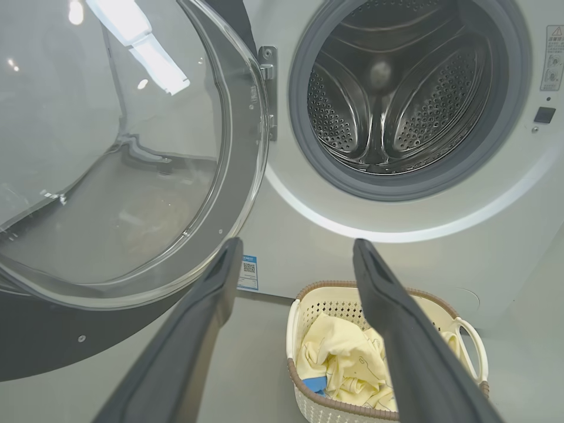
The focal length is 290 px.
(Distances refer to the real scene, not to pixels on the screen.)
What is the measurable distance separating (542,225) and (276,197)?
0.435 meters

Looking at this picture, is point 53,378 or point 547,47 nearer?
point 547,47

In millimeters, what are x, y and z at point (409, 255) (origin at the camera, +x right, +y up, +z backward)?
(233, -82, -523)

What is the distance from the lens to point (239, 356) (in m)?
0.570

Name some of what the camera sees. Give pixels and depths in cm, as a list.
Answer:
- drum (390,93): 43.4 cm
- basket (332,294): 55.3 cm

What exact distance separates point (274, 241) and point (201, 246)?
0.798ft

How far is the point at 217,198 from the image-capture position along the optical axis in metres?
0.365

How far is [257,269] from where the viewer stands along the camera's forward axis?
2.066 feet

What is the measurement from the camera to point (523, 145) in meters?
0.396

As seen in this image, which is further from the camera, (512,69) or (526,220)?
(526,220)

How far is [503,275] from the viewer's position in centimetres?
50.2

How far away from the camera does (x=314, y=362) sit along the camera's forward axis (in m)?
0.458

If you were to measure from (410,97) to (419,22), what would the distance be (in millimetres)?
102

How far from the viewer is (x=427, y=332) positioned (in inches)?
2.62

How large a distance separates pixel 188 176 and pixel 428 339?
0.995ft

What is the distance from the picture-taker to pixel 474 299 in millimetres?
547

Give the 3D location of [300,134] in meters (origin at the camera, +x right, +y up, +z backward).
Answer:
(0.030, 0.121, -0.459)

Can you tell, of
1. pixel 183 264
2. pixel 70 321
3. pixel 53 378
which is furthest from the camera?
pixel 53 378
